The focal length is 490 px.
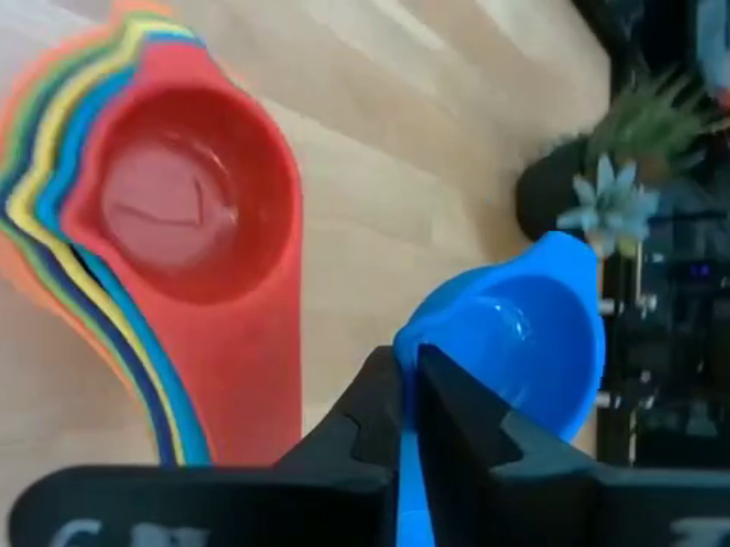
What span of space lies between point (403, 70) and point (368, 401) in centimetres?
26.9

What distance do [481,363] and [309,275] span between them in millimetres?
138

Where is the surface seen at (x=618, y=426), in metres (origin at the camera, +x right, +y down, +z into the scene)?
(0.284, 0.172, 0.552)

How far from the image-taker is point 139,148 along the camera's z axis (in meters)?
0.13

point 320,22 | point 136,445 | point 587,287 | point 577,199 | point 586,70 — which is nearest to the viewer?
point 587,287

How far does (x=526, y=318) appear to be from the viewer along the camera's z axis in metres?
0.12

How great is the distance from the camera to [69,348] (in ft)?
0.54

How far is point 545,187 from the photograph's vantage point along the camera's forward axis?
38.4 centimetres

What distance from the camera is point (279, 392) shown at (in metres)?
0.15

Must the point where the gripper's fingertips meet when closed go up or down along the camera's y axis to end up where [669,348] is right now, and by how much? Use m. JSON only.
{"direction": "down", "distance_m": 0.064}

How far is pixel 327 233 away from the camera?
0.836 feet

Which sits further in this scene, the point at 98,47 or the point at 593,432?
the point at 593,432

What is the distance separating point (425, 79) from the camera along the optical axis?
0.32m

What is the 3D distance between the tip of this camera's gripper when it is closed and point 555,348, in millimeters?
41

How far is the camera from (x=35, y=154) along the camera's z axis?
10.6 centimetres

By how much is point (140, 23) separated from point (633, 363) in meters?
0.60

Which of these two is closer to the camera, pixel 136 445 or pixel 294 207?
pixel 294 207

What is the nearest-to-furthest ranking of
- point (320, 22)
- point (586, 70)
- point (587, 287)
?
point (587, 287), point (320, 22), point (586, 70)

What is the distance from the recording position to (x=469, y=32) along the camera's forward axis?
1.179 feet

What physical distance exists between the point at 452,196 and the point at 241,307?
0.768 ft

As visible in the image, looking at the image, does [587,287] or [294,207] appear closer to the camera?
[587,287]

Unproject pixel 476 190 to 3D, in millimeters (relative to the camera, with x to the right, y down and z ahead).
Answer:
(83, -62, 368)

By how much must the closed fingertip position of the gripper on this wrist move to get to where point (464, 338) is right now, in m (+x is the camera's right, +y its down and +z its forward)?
(0.015, -0.005, 0.009)

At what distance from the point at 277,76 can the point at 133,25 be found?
11.5 cm

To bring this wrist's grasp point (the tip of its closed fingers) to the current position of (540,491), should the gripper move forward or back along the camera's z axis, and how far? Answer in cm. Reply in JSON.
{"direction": "back", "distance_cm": 6.4}

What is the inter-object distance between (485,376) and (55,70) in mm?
124

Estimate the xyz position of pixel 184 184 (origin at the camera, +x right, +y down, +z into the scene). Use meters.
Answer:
(-0.052, -0.026, 0.142)
